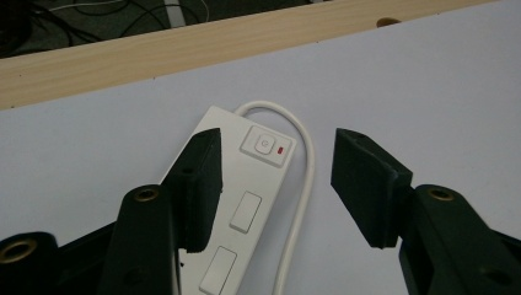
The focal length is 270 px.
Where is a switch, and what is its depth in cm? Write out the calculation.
Pixel: (250, 202)
Endpoints: (238, 229), (253, 194)
Apparent size = √((253 − 238)² + (229 − 194)²) = 38 px
Real size ≈ 2.8 cm
Depth = focal length × real size ÷ apparent size = 270 × 2.8 ÷ 38 = 19.9 cm
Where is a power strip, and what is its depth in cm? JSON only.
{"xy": [257, 149], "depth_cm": 22.1}
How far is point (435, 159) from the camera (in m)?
0.26
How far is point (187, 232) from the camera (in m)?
0.08
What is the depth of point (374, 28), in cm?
38.1
